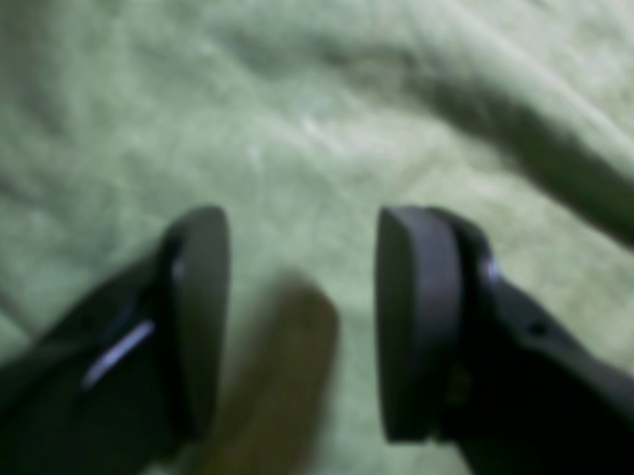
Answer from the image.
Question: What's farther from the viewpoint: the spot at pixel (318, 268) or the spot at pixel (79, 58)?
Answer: the spot at pixel (318, 268)

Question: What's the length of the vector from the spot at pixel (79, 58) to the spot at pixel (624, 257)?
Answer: about 17.7 cm

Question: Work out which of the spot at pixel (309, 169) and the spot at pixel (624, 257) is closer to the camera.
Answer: the spot at pixel (309, 169)

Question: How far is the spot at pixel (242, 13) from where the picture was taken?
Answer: about 12.3 cm

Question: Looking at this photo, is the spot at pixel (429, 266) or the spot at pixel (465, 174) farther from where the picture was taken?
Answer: the spot at pixel (465, 174)

